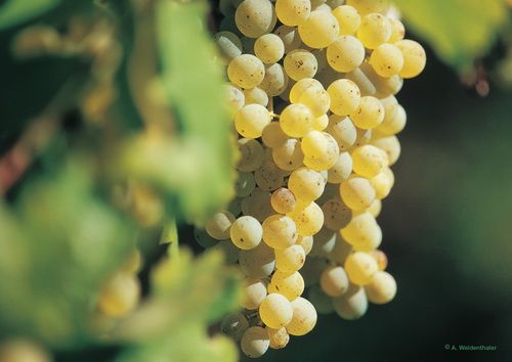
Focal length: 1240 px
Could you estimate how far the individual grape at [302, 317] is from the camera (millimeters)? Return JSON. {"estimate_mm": 515}
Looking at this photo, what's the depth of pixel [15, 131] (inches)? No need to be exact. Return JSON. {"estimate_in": 15}
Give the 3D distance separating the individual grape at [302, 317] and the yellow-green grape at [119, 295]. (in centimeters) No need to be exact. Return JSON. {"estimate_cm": 17}
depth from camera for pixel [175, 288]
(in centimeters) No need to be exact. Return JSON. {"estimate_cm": 33}
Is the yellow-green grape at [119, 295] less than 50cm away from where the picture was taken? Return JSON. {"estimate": true}
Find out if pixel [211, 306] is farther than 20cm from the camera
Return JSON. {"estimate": true}
